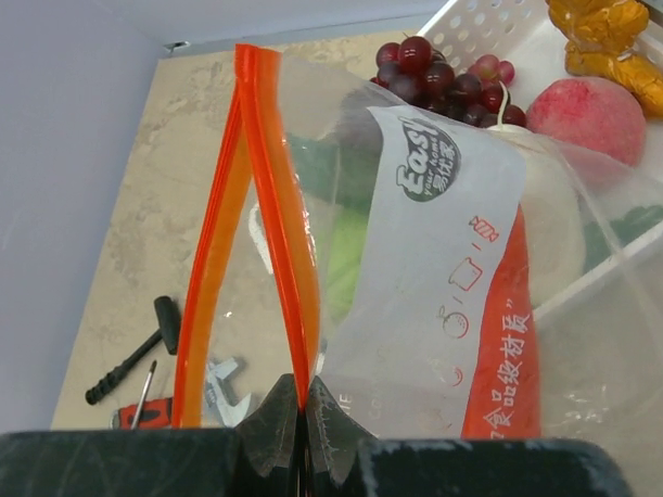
Along its longest axis, the peach near <589, 109> measures 2.5 inches.
The peach near <589, 109> measures 1.7 inches across.
distance from the red-orange zipper near <275, 206> to the peach near <589, 109> is roughly 9.4 inches
